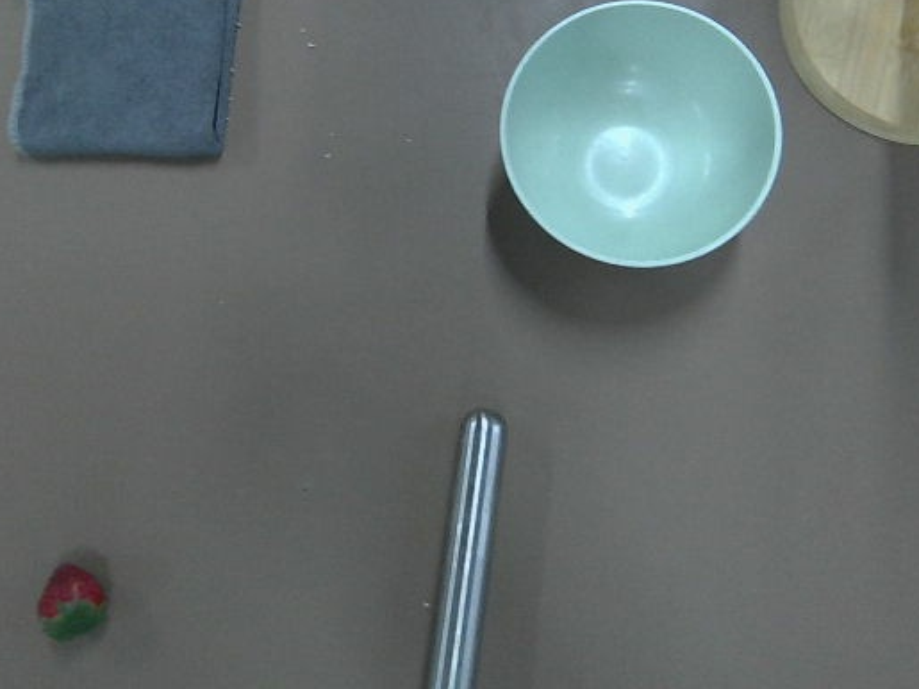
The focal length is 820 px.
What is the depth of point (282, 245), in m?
0.46
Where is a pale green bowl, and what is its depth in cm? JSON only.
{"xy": [641, 125], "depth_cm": 45.0}
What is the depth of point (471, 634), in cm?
40.2
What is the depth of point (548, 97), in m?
0.43
